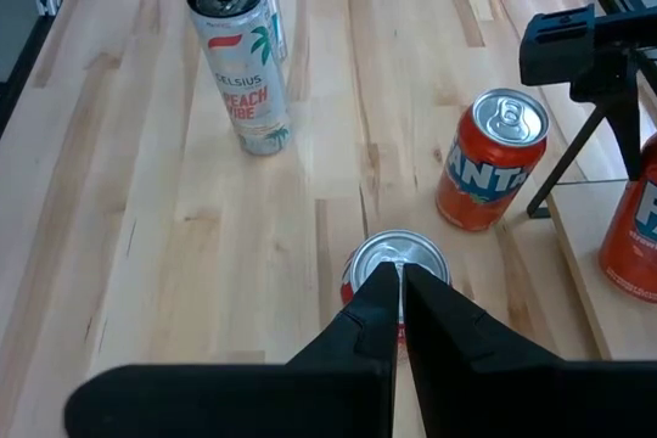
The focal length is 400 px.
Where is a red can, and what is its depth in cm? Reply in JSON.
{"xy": [498, 150], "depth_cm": 26.7}
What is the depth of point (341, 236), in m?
0.36
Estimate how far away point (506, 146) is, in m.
0.26
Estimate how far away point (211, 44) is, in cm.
28.8
